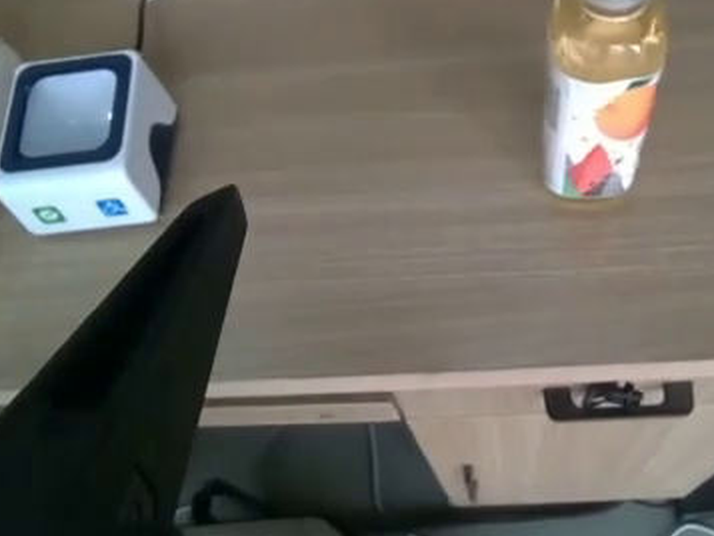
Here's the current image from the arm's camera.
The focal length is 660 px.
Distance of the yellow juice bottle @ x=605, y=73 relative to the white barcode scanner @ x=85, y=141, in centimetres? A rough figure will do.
34
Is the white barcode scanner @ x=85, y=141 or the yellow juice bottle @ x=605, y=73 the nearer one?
yellow juice bottle
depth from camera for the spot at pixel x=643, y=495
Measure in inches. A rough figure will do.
34
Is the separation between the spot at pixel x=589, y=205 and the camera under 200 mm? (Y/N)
N
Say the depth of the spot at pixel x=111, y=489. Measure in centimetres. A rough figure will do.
8
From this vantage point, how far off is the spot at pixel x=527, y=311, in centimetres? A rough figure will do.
41
